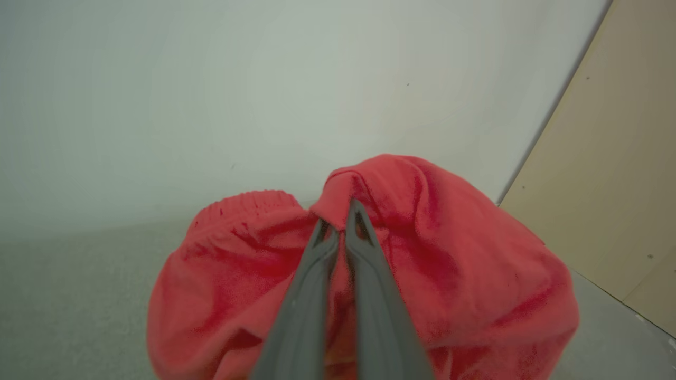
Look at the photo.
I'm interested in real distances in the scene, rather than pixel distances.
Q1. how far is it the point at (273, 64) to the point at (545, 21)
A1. 0.898 m

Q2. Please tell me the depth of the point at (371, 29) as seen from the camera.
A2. Somewhere near 0.494 m.

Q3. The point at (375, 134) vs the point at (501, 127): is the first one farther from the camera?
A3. No.

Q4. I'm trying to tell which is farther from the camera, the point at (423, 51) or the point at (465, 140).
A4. The point at (465, 140), I'd say.

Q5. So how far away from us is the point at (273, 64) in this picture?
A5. Its depth is about 0.429 m.

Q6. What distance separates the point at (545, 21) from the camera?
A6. The point at (545, 21) sits about 0.766 m away.

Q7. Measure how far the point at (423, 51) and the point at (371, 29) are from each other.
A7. Roughly 0.164 m in a straight line.

